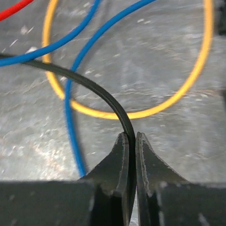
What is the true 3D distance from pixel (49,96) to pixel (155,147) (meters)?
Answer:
0.119 meters
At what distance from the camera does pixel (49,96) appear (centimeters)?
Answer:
25.0 centimeters
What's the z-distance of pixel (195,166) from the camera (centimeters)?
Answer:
22.3 centimeters
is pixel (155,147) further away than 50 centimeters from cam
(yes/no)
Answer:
no
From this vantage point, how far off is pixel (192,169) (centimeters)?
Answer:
22.3 centimeters
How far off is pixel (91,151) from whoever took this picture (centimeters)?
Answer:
23.8 centimeters
